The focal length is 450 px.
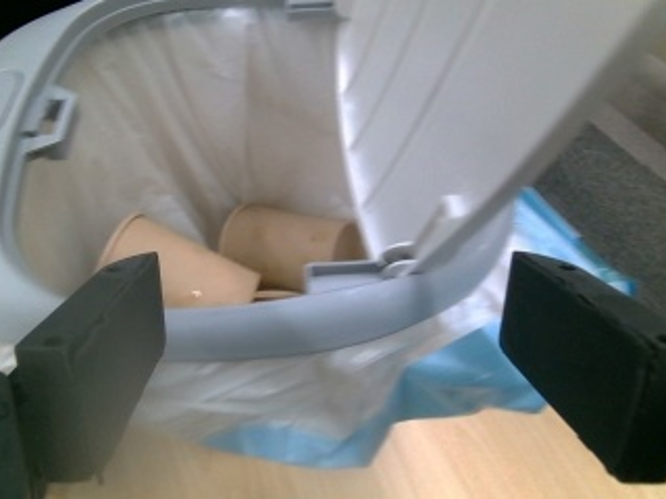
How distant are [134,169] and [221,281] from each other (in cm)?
8.9

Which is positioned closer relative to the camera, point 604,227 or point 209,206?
point 209,206

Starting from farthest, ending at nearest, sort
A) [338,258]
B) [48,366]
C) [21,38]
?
[338,258] > [21,38] > [48,366]

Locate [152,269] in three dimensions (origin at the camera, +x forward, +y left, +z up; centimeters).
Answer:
(8.8, 3.6, -0.4)

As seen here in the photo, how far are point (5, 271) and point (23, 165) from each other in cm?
4.9

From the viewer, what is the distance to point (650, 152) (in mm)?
1497

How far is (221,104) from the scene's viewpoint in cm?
26.0

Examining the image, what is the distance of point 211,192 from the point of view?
310 mm

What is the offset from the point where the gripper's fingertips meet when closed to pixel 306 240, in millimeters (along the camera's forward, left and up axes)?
(185, 16, 12)

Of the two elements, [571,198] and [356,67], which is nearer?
[356,67]

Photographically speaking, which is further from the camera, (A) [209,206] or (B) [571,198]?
(B) [571,198]

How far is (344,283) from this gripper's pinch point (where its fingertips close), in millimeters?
18

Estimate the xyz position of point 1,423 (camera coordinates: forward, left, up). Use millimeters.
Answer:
(52, 41, -22)

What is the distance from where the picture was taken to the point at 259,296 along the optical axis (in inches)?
11.20

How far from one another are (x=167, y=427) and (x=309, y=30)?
19.1cm

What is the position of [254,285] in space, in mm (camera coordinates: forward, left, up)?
(262, 46, -21)

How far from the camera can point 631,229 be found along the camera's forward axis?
4.340 ft

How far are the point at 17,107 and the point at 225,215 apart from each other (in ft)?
0.575

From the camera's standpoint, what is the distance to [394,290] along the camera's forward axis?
126mm

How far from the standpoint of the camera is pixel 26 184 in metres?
0.152

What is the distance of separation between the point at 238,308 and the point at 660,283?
4.616 feet

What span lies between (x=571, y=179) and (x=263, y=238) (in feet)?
4.432

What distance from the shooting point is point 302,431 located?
15.0 cm

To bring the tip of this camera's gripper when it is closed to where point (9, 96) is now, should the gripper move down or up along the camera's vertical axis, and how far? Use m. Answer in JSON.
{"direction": "up", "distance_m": 0.063}

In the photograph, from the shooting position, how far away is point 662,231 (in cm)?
132.3

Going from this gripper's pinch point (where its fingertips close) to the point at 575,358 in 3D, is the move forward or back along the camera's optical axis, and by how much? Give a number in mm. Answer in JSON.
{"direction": "back", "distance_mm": 32}

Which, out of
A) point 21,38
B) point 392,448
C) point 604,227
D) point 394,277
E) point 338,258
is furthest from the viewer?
point 604,227
